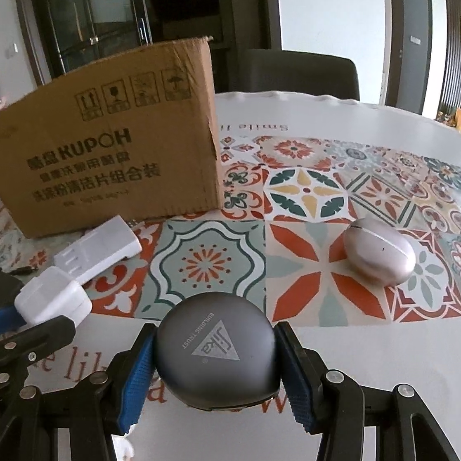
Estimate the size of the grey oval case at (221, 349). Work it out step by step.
Physical size ≈ 4.9 cm
Edges: (154, 357), (275, 343)
Size in the image = sqrt((275 - 154)^2 + (357 - 343)^2) = 122 px
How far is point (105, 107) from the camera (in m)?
0.140
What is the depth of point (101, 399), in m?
0.066
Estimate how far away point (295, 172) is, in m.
0.264
